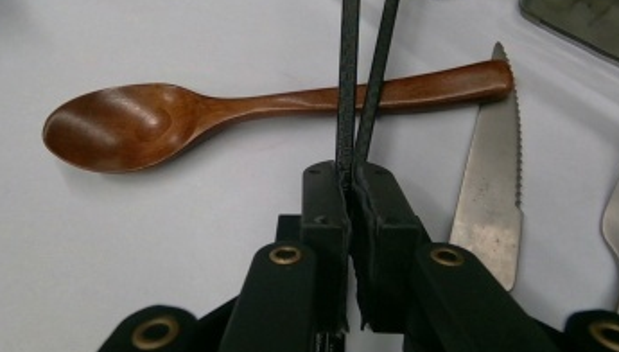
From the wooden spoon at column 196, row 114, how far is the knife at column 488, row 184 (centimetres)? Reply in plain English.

The actual distance between the wooden spoon at column 196, row 114 and the knife at column 488, row 184 is close to 11 cm.

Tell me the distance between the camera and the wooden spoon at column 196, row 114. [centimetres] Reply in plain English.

In camera coordinates, the wooden spoon at column 196, row 114 has a depth of 15 cm.

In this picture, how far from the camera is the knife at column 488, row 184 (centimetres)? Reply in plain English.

The z-distance from the camera to the knife at column 488, row 184 is 13 cm.

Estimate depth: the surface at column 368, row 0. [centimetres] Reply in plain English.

Looking through the camera, the surface at column 368, row 0 is about 18 cm away.

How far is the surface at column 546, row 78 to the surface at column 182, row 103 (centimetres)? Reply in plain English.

The distance of the surface at column 546, row 78 from the surface at column 182, row 103 is about 14 cm.

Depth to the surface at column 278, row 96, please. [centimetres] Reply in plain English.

In this image, the depth of the surface at column 278, row 96 is roughly 15 cm.

